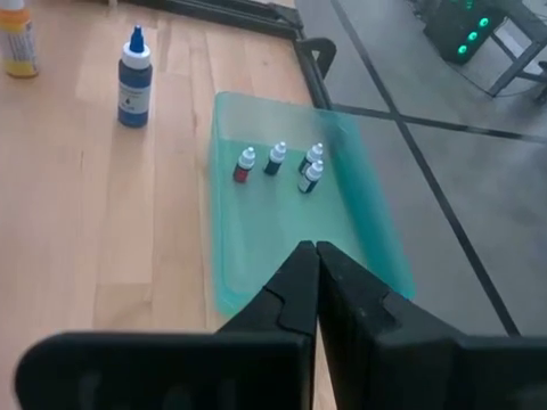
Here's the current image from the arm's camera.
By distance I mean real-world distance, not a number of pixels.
**Question:** Based on this photo, what's the distance between the point at [24, 194] and the point at [83, 126]? Spell it out.
**Answer:** eleven centimetres

**Question:** Between the point at [46, 214] and the point at [350, 240], what's closest to the camera?
**Answer:** the point at [46, 214]

**Question:** What depth would a depth sensor at the camera report for the point at [24, 194]? Spell it out.
**Answer:** thirty-five centimetres

**Question:** How do the point at [90, 138] and the point at [309, 145] compare, which is closer to the camera?
**Answer:** the point at [90, 138]

